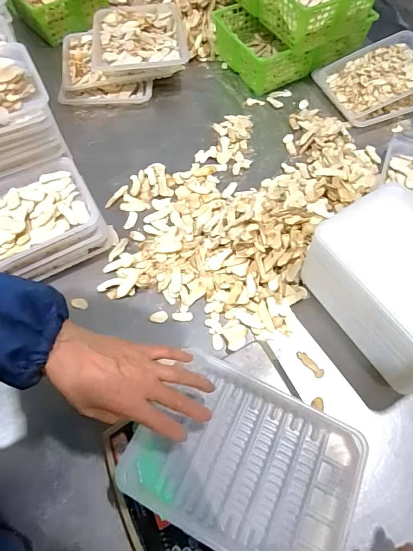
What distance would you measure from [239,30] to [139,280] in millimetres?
690

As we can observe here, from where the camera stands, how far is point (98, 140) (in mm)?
785

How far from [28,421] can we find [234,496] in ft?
1.01

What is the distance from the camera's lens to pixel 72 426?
548 millimetres

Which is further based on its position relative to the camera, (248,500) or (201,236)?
(201,236)

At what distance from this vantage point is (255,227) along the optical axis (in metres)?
0.60

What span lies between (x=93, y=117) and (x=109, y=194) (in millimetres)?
234

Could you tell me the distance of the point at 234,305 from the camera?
1.992ft

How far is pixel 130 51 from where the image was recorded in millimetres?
799

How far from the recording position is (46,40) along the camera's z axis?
3.104ft

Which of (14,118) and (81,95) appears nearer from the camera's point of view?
(14,118)

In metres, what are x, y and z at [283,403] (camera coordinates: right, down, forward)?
(0.092, 0.150, 0.452)

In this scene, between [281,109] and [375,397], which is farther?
[281,109]

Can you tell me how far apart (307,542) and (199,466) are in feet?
0.43

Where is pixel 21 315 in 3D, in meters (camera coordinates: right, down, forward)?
(-0.161, 0.033, 0.340)

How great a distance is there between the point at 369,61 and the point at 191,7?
1.515 ft

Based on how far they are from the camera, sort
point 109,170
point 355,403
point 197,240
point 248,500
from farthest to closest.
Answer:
point 109,170 > point 197,240 > point 355,403 > point 248,500

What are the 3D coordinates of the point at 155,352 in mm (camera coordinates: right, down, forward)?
(-53, 80, 405)

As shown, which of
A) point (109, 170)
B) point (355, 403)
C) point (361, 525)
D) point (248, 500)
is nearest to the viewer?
point (248, 500)

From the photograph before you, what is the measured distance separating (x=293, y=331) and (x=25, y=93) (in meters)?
0.55

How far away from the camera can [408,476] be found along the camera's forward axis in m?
0.50

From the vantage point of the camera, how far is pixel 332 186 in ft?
2.15

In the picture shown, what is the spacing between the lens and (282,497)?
0.42 metres
